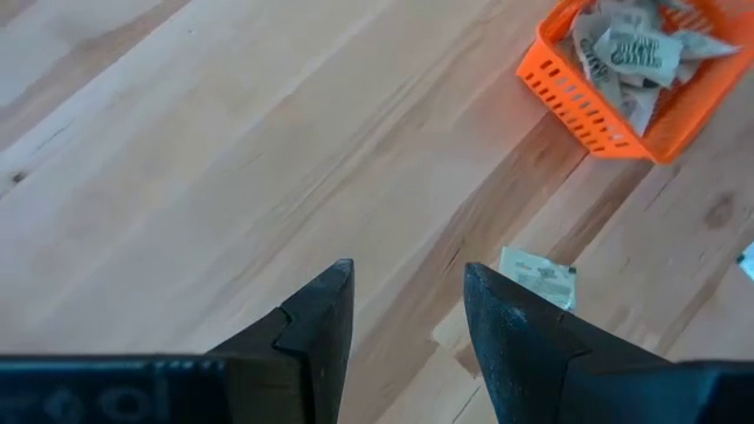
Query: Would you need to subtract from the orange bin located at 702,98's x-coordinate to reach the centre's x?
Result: yes
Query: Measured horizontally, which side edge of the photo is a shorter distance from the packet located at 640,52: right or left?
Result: right
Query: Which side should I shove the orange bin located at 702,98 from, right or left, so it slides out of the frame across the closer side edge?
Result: left
